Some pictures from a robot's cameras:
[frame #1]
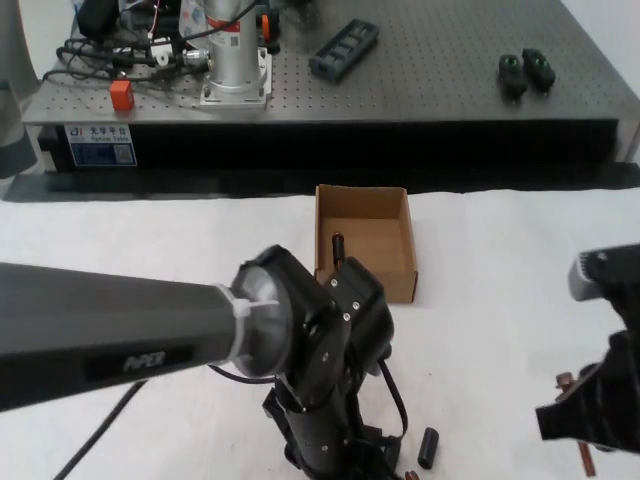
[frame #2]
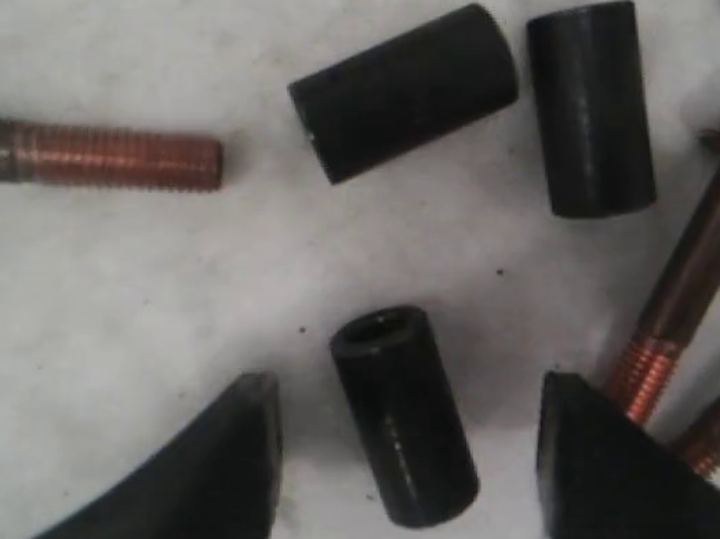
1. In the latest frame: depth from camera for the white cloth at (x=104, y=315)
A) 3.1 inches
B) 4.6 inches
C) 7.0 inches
B) 4.6 inches
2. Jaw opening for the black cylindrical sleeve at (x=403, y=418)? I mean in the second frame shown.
0.7 inches.
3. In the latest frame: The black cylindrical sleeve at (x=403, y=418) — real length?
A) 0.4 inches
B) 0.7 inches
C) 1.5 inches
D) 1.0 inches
C) 1.5 inches
